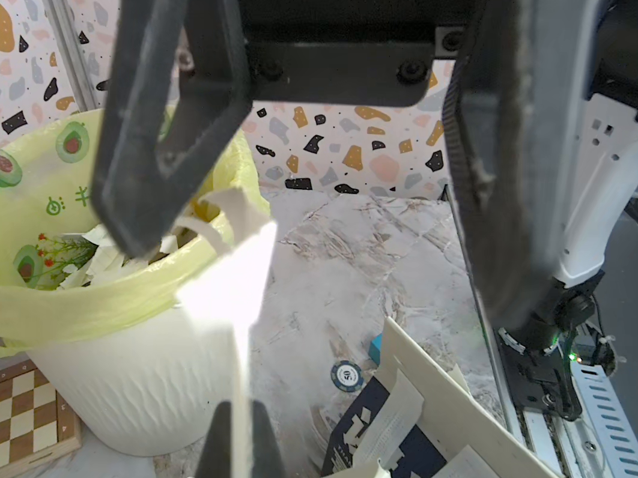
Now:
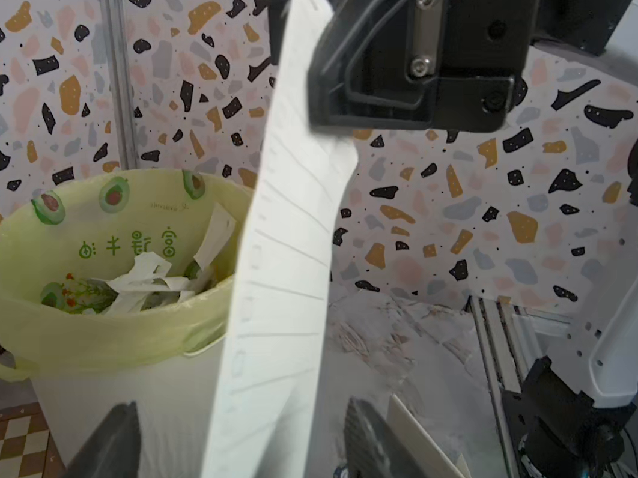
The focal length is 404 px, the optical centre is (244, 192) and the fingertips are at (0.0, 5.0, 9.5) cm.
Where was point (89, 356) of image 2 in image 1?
[78, 327]
